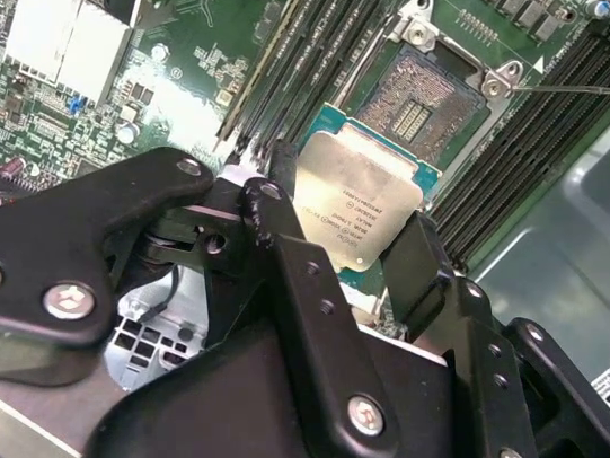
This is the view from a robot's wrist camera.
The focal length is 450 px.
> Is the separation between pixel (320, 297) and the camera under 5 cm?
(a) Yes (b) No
b
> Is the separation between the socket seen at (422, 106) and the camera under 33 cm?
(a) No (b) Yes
b
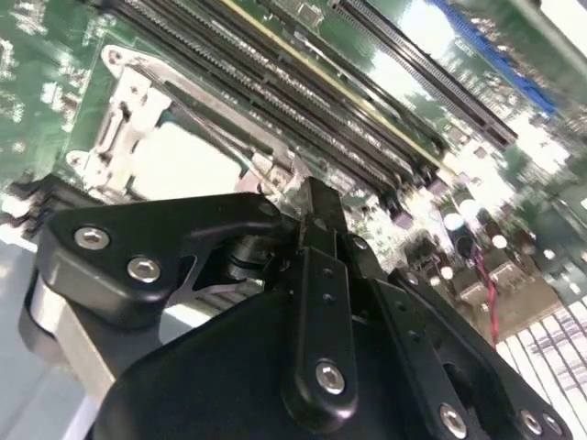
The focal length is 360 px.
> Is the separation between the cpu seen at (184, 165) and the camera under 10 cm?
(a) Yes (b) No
b
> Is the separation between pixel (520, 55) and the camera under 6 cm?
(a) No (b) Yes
a
